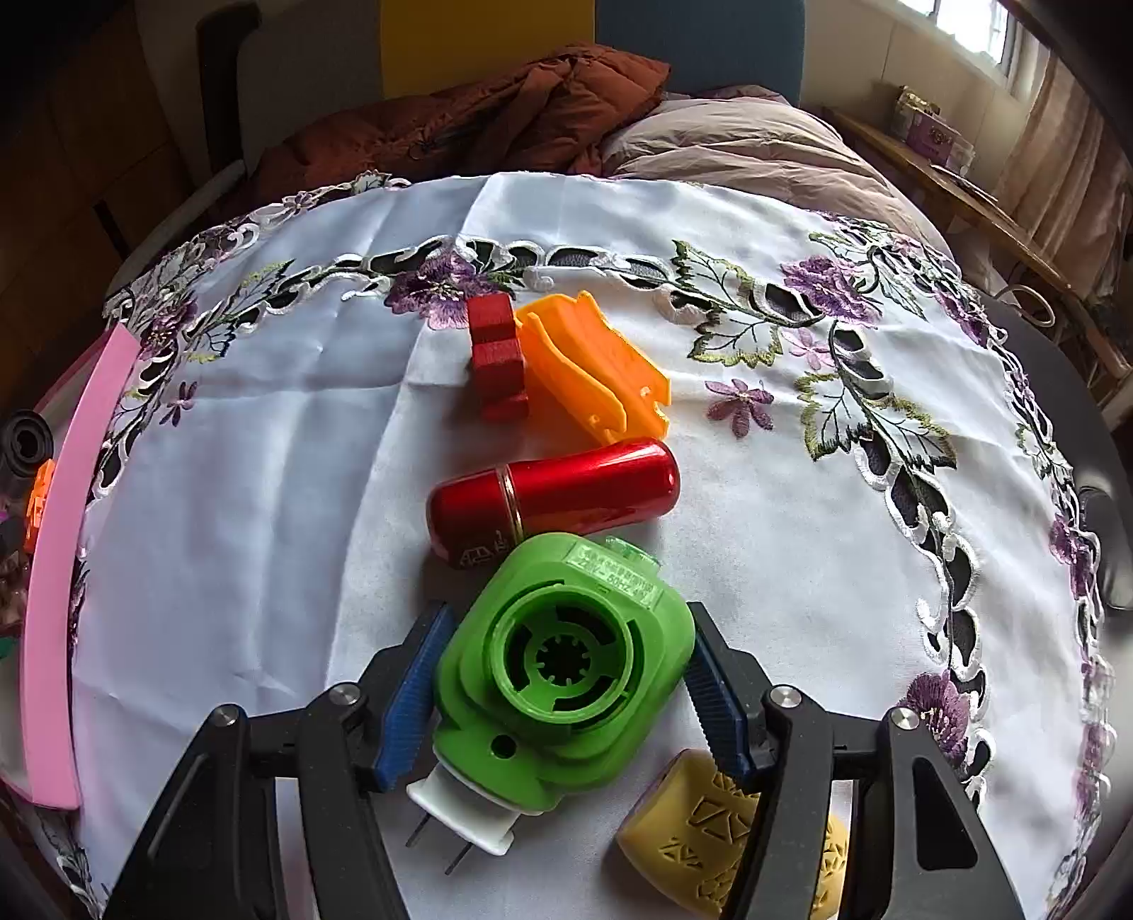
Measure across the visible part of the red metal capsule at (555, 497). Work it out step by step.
Actual size ≈ 7.0 cm
Edge pixels: (429, 531), (677, 465)
Apparent size = √((677 - 429)² + (531 - 465)²) = 257 px
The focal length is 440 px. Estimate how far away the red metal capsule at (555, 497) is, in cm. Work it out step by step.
Depth = focal length × actual size / apparent size = 440 × 7.0 / 257 = 12.0 cm
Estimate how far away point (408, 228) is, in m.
0.212
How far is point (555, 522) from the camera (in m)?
0.113
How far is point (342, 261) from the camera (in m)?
0.199
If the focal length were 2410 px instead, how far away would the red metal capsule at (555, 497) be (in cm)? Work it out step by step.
Depth = focal length × actual size / apparent size = 2410 × 7.0 / 257 = 65.6 cm
